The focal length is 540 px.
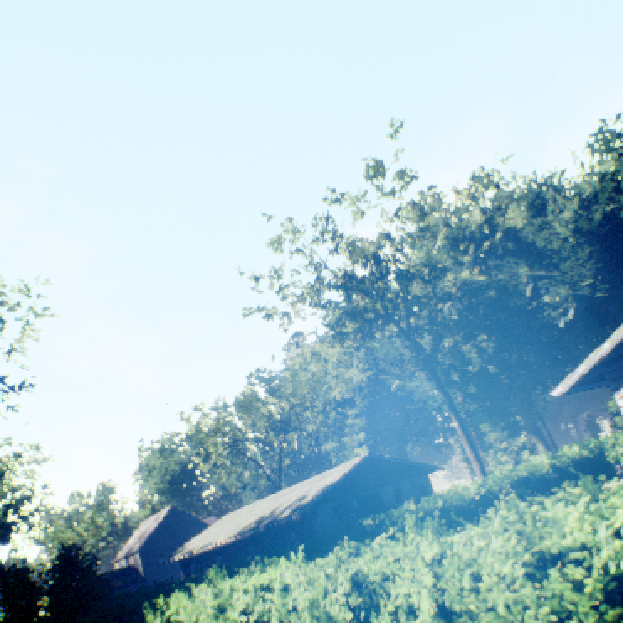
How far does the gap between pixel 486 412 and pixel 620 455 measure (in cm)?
2249

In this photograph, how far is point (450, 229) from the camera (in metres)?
68.8

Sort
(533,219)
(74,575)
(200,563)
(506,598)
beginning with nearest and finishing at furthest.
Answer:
1. (506,598)
2. (74,575)
3. (200,563)
4. (533,219)

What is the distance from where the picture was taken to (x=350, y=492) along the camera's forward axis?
30.9 m

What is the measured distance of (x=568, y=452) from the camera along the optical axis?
33097 mm

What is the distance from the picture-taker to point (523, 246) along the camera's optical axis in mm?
64363

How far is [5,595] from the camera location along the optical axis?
41.0m

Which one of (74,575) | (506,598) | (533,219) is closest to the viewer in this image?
(506,598)

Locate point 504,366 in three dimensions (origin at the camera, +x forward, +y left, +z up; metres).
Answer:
(66.67, -24.55, -7.29)

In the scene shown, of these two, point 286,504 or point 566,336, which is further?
point 566,336

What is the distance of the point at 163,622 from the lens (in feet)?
38.7

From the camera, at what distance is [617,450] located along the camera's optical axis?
48803 mm

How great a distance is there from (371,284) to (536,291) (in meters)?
38.9

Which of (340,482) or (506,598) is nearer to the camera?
(506,598)

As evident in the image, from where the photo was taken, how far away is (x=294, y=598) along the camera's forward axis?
7.74m

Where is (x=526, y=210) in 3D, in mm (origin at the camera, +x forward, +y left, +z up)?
(64770, -25621, 11506)

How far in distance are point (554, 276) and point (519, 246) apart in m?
5.45

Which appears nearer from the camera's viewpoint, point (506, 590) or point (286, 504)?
point (506, 590)

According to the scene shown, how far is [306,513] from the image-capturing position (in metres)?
29.1

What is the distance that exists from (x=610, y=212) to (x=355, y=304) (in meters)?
39.4

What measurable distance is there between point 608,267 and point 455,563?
65758 mm

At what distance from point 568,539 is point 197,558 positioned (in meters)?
41.3

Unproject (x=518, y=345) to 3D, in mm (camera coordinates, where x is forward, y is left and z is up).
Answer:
(68817, -26979, -4679)
